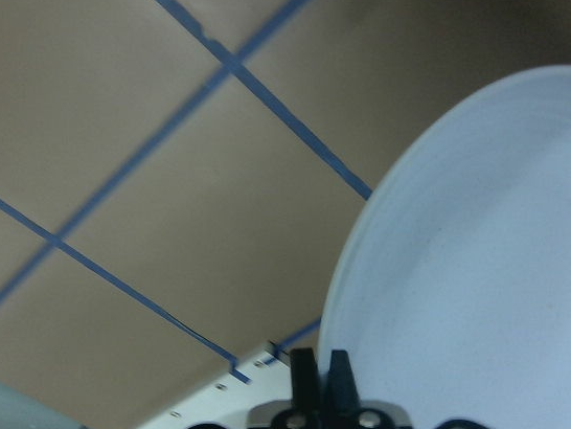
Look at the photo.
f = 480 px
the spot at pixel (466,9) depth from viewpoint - 31.5 centimetres
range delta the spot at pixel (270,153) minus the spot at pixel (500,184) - 20.2 centimetres
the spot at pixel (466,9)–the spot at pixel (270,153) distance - 17.0 centimetres
